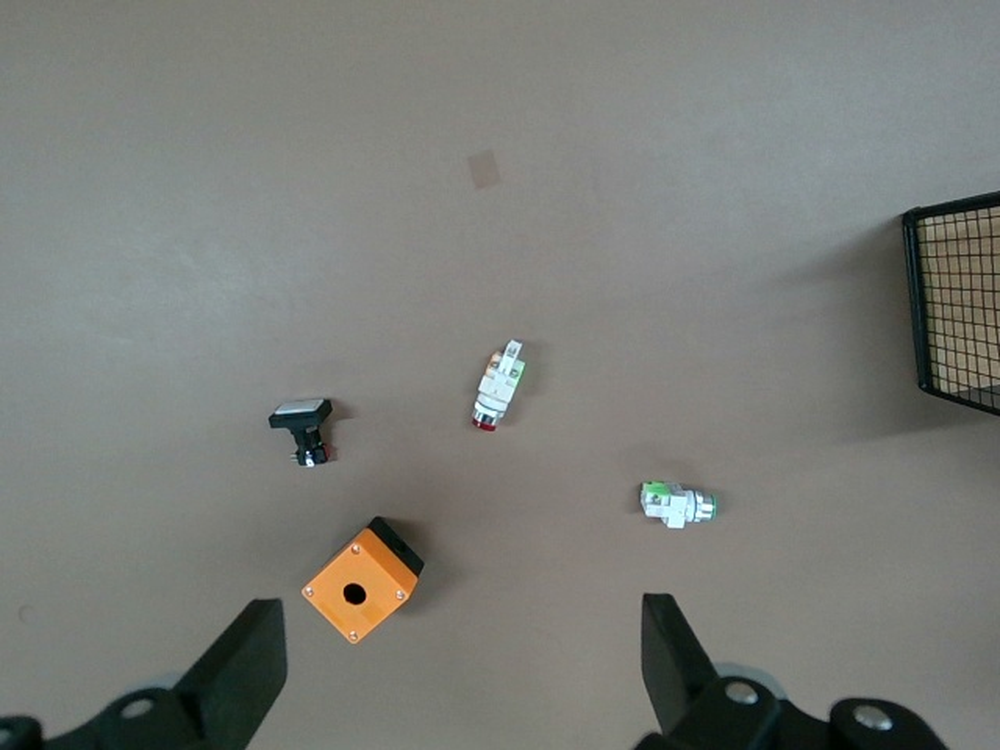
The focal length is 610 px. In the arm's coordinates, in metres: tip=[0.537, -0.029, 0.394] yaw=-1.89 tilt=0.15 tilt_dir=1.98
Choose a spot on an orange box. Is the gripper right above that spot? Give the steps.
Orange box: at (369, 578)
Spot straight below the gripper: (541, 367)
Error right in the picture ≈ -0.155 m
Error up in the picture ≈ -0.184 m
Picture right, in the arm's axes = (cos(yaw), sin(yaw)) = (cos(-1.89), sin(-1.89)) = (-0.314, -0.949)
Picture up, in the arm's axes = (-sin(yaw), cos(yaw)) = (0.949, -0.314)
Move = error right × picture right + error up × picture up = -0.155 × (-0.314, -0.949) + (-0.184) × (0.949, -0.314) = (-0.126, 0.205) m
New position = tip + move = (0.537, -0.029) + (-0.126, 0.205) = (0.411, 0.176) m
Distance to move = √((-0.126)² + 0.205²) = 0.241 m
Lined up (within 0.02 m)? 0.241 ≥ 0.02, so no
